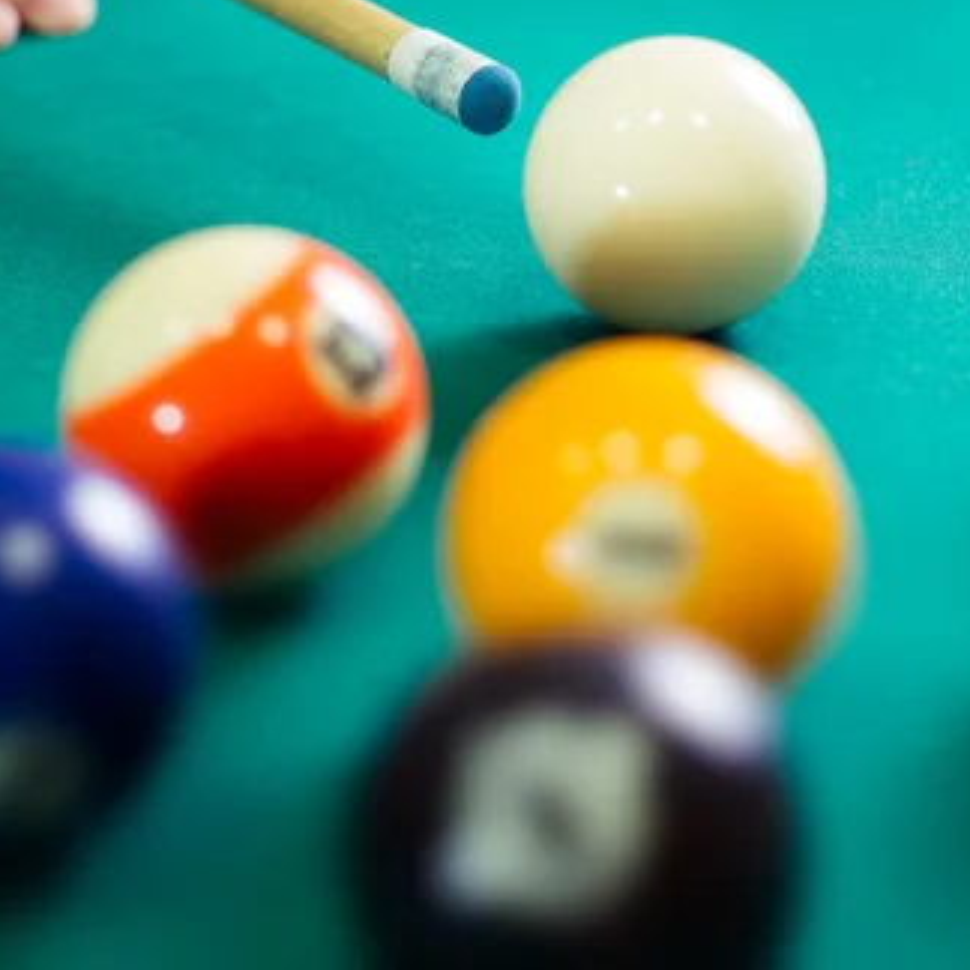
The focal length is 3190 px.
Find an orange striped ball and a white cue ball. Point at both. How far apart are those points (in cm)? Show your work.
Orange striped ball: at (252, 399), depth ≈ 49.6 cm
White cue ball: at (675, 187), depth ≈ 57.0 cm
Difference across the image ≈ 7.9 cm
Depth difference = 57.0 - 49.6 = 7.4 cm
Straight-line distance = sqrt(difference across the image^2 + depth difference^2) = sqrt(7.9^2 + 7.4^2) = 10.8 cm
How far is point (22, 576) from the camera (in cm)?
43.6
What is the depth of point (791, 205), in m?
0.58
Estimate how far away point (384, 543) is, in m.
0.52
